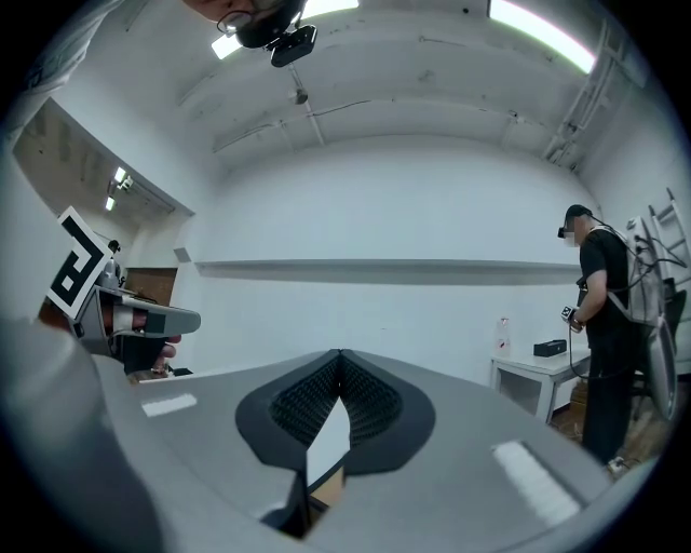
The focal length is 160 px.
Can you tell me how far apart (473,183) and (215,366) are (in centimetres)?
312.9

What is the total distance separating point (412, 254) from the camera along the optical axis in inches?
43.10

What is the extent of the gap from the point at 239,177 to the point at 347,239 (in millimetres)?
2029

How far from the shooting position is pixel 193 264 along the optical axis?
5.257ft

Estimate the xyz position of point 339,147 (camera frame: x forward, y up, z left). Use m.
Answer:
(1.616, 1.445, 0.063)

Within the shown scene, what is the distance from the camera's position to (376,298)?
1198 millimetres

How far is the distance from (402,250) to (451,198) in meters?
0.67

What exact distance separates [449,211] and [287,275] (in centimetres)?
147.5

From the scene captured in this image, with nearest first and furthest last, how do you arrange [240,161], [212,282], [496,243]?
[496,243] < [212,282] < [240,161]

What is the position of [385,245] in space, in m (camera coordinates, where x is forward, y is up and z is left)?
(1.157, 0.193, -0.298)

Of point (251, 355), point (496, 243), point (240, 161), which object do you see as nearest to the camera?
point (496, 243)

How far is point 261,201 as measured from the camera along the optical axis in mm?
1606

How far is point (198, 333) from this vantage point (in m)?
1.48

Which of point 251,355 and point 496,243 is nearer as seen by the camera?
point 496,243

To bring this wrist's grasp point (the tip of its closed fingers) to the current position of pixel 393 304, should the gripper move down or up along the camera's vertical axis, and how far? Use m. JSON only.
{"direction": "down", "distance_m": 0.183}

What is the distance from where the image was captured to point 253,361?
1246 mm

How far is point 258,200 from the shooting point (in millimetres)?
1628

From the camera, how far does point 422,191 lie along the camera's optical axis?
1.22 metres

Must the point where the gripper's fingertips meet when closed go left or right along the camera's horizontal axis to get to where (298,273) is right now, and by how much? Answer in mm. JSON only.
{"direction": "left", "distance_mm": 401}

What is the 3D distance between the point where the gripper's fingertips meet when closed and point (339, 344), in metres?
1.16

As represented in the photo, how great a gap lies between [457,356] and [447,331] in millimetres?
204

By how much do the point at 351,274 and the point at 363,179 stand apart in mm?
891

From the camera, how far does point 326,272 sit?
1.34m

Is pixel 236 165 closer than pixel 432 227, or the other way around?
pixel 432 227

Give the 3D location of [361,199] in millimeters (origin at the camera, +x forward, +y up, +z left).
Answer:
(1324, 625, -138)

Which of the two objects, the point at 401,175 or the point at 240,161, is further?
the point at 240,161

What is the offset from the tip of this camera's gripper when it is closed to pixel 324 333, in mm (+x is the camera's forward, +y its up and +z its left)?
(1096, -418, 151)
